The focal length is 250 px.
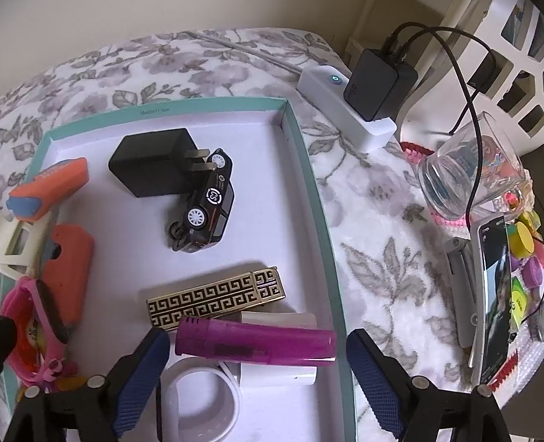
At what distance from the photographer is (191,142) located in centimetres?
14.4

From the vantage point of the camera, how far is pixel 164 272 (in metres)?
0.15

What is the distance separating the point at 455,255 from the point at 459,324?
0.07 m

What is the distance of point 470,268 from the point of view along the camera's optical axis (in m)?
0.19

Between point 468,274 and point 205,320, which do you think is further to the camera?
point 468,274

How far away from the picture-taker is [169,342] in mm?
99

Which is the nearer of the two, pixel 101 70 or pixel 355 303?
pixel 355 303

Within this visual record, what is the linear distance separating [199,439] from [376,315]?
0.14 m

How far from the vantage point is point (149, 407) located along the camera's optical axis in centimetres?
10.8

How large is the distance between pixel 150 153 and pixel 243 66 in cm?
20.9

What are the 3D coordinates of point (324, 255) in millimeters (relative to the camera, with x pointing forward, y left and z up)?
(154, -33, -21)

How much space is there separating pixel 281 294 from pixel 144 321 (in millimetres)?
87

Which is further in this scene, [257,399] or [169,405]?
[257,399]

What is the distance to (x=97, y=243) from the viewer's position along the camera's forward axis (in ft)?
0.49

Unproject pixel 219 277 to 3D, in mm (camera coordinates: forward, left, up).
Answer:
(154, 33, -36)

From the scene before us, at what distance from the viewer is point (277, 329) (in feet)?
0.37

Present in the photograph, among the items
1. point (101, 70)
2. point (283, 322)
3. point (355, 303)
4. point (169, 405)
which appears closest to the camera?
point (169, 405)

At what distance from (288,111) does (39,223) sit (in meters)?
0.21

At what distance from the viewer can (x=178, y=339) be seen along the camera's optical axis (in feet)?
0.33

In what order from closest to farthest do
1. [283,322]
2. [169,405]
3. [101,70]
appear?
[169,405] < [283,322] < [101,70]

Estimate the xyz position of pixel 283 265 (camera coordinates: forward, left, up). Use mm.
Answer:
(166, -8, -29)

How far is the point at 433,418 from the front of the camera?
0.04 meters

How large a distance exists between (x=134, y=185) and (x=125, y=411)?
139mm
